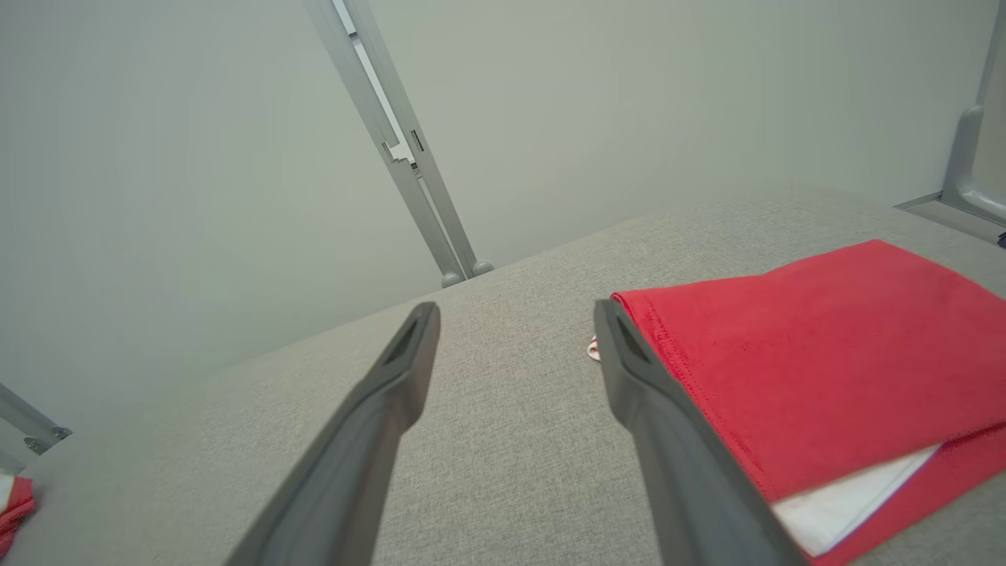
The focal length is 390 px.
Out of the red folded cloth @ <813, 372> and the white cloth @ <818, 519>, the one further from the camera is the red folded cloth.
